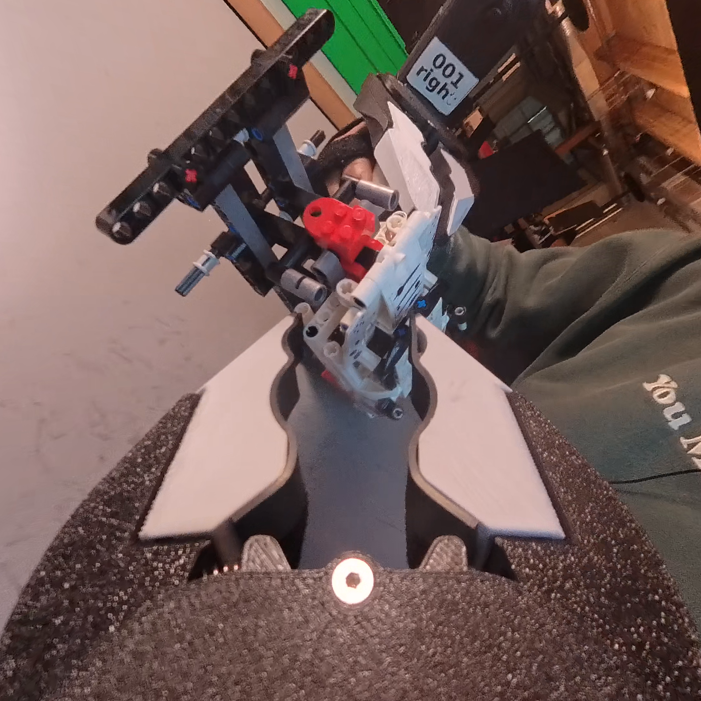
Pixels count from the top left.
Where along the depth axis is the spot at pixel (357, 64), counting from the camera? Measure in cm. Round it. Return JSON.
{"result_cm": 61}

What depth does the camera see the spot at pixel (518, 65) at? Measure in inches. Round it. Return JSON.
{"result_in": 187}

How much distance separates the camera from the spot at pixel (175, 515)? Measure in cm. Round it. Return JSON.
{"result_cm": 7}

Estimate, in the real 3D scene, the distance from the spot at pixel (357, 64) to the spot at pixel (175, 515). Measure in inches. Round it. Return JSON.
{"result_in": 30}

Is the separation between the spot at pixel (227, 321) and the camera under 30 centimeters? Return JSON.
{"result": true}

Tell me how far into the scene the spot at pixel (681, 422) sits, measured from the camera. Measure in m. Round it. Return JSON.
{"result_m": 0.22}

